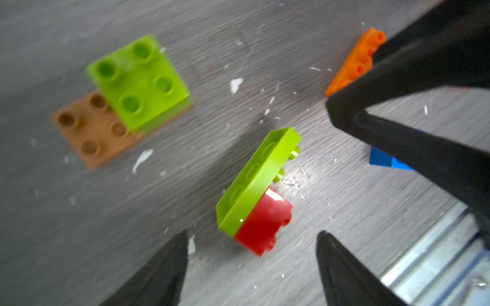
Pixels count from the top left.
<question>Which way would a fan aimed from the orange brick at column 358, row 64 at the lime green square studded brick at column 135, row 75 push the air, right or left as seen by the camera?</question>
<answer>left</answer>
<question>In a swap of the orange brick at column 358, row 64 and the lime green square studded brick at column 135, row 75, is the orange brick at column 358, row 64's trip across the image toward the right or left?</question>
<answer>left</answer>
<question>A rope from the camera is just long enough to reach the orange brick at column 358, row 64. Would it reach the lime green square studded brick at column 135, row 75 too?</question>
<answer>yes</answer>
<question>To make the orange brick at column 358, row 64 as far from the camera as the lime green square studded brick at column 135, row 75, which way would the orange brick at column 358, row 64 need to move, away from the camera or toward the camera?</question>
<answer>toward the camera</answer>
